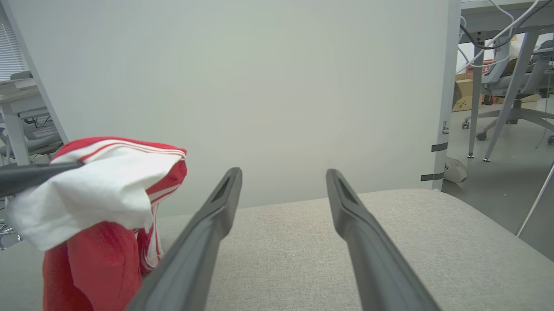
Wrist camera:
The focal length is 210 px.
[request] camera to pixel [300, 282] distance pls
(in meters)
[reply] 0.272 meters
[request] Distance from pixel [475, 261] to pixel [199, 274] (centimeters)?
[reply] 36.6 centimeters
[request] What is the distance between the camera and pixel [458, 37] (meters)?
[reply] 0.501 meters
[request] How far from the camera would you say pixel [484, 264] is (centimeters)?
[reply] 26.0 centimeters
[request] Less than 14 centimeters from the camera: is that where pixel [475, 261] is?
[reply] No
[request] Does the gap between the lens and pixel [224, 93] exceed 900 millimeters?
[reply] No
